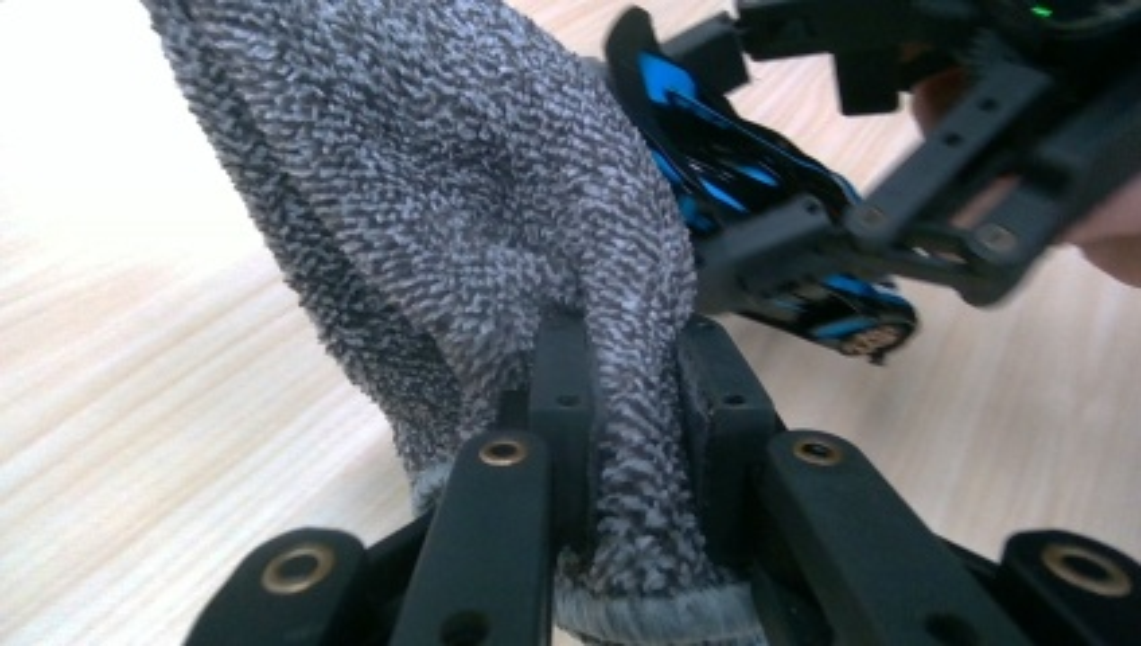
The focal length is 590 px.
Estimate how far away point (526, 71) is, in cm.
10.7
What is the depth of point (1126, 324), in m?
0.31
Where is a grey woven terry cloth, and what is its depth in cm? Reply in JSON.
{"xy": [434, 154], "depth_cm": 10.6}
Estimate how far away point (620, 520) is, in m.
0.08
